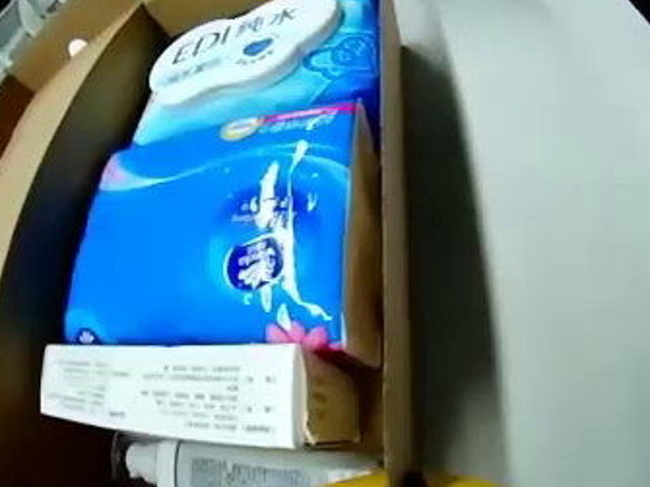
For the spot at (641, 447) and the spot at (487, 198), which is farther from the camera? Answer: spot at (487, 198)
How far does the spot at (641, 41) lie from the point of view of this shot, in millimeters? Answer: 208
How much distance separates the camera from the spot at (65, 406), in millimeters? Answer: 120
Which of these two is further from the camera: the spot at (278, 156), the spot at (272, 356)? Answer: spot at (278, 156)
How far does the camera sit from the spot at (565, 371), in millimeters? Answer: 138
